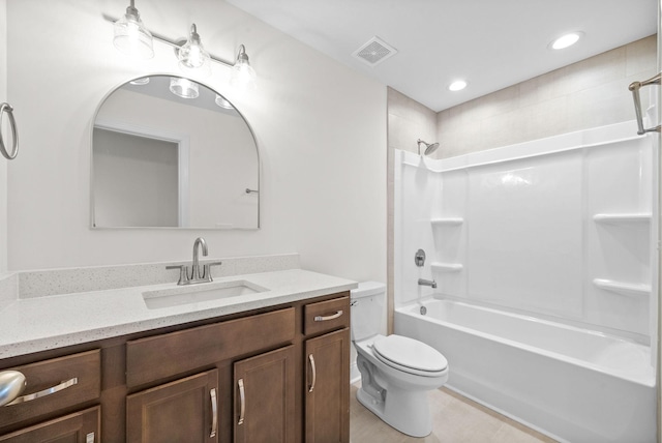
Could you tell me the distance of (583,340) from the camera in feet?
6.70

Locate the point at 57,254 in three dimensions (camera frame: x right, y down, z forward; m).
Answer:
(-1.14, 0.14, 1.16)

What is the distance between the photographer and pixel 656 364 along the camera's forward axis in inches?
54.6

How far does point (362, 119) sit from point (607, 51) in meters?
1.82

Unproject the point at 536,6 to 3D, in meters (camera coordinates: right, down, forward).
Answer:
(1.19, -1.24, 1.62)

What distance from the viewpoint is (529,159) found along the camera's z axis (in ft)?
7.89

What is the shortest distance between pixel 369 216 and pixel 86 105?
1.86m

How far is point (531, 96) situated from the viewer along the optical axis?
7.97 ft

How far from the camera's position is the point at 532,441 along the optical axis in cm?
157

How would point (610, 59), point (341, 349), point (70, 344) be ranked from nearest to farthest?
point (70, 344) < point (341, 349) < point (610, 59)

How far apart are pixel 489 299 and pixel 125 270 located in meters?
2.79

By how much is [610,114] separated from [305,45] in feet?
7.42

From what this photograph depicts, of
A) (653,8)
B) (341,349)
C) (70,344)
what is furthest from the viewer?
(653,8)

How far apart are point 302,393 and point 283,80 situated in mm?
1798

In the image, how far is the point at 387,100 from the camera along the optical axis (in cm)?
253

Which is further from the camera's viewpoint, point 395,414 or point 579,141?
point 579,141

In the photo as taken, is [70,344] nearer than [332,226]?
Yes

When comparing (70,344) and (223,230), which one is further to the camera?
(223,230)

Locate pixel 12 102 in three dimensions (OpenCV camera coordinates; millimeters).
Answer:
(-1229, -457, 1081)

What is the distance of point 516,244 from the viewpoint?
8.03ft

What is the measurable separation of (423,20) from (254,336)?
201 centimetres

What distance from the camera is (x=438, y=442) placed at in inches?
61.8

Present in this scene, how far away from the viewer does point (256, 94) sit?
5.60 feet
